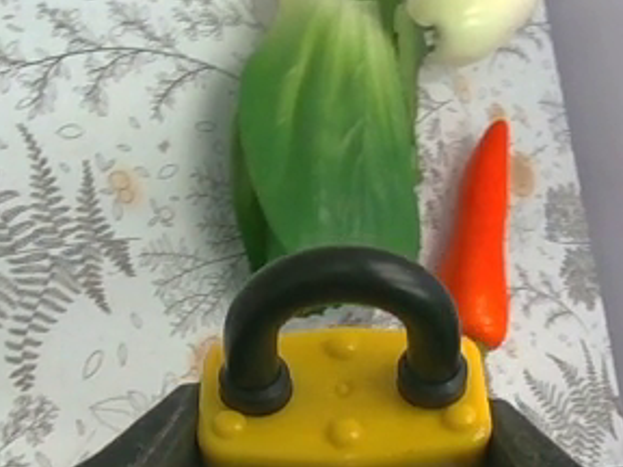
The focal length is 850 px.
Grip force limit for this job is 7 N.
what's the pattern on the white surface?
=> Grey ferns and leafy sprigs
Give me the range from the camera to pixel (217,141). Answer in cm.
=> 39.2 centimeters
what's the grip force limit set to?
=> 7 N
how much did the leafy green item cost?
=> Can't tell its price from the photo.
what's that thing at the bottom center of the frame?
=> It looks like a padlock with a yellow body and a black shackle.
